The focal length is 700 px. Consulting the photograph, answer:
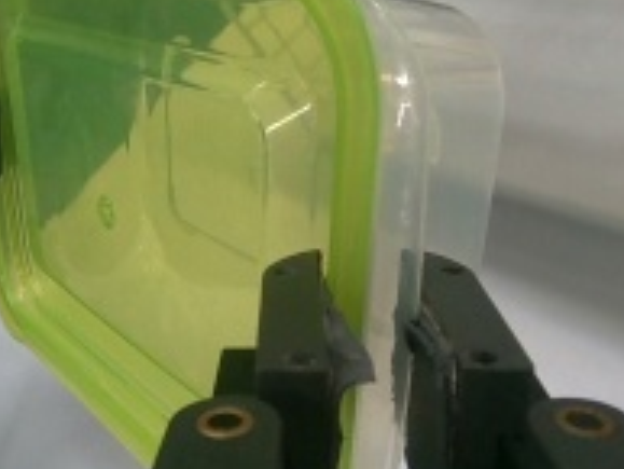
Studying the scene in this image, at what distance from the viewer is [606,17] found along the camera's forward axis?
14.78 inches

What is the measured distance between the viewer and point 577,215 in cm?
32.0

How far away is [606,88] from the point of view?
0.347 m

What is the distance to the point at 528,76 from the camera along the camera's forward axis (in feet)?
1.241

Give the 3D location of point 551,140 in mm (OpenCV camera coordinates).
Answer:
(116, -45, 344)

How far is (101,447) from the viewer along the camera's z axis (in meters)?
0.381

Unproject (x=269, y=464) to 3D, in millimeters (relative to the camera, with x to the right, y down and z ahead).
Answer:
(-4, 20, 61)

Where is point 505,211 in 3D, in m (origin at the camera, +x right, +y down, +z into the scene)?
(0.095, -0.011, 0.348)

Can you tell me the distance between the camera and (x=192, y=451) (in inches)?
2.45

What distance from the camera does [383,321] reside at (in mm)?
93

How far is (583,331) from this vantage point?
0.291 metres

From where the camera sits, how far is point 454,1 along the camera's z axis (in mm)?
450
